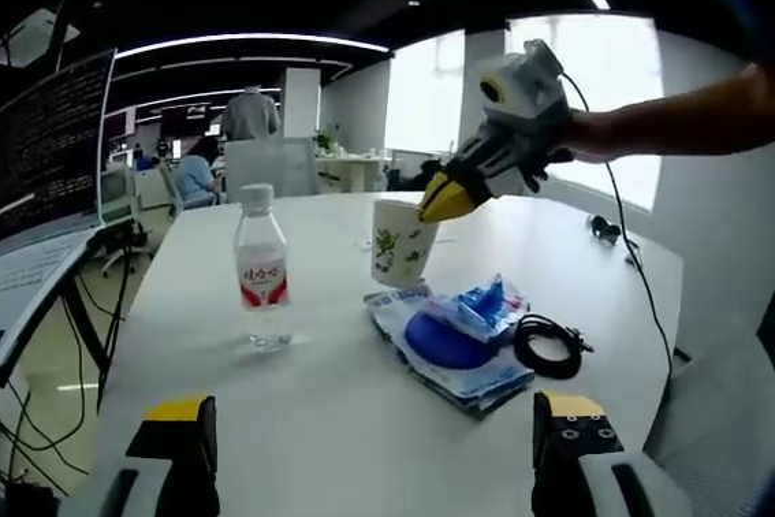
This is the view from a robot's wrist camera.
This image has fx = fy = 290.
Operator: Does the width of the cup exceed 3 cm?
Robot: Yes
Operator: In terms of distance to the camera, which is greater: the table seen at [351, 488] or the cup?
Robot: The cup
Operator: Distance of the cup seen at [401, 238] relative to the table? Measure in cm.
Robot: About 21.9 cm
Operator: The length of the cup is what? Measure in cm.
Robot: About 8.7 cm
